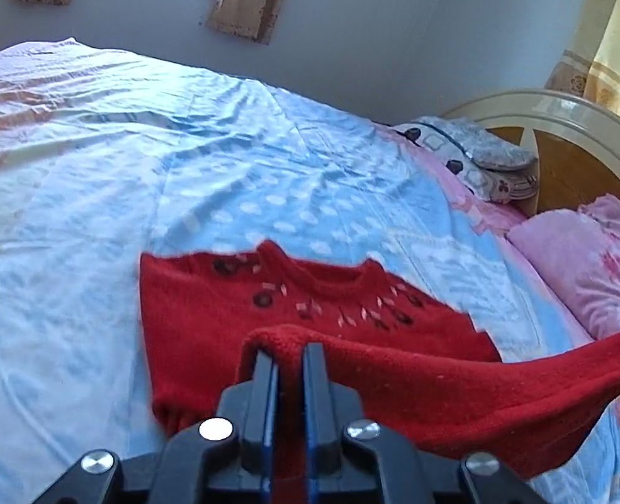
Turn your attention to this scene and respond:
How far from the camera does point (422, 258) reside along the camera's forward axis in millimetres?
612

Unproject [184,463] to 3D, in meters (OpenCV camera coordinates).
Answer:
(-0.023, 0.040, 0.063)

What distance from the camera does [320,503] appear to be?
63 mm

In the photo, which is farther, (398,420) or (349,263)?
(349,263)

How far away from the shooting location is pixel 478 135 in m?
1.434

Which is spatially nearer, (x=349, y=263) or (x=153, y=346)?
(x=153, y=346)

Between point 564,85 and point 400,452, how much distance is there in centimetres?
169.8

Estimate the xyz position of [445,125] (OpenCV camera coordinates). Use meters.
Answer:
(0.567, -0.525, 1.474)

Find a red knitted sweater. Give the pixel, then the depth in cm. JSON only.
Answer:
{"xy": [201, 313], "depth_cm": 30.9}

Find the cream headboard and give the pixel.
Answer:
(617, 143)

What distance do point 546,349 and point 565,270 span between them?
0.355m

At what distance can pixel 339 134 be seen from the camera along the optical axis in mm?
1095

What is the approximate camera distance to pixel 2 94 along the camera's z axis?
0.490 metres

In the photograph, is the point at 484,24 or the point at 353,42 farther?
the point at 353,42

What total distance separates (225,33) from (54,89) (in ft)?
4.878

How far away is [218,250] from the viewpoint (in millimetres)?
420

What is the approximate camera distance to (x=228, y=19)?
1705 mm

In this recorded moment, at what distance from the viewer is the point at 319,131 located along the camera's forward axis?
40.54 inches

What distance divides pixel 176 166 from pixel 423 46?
2161 mm
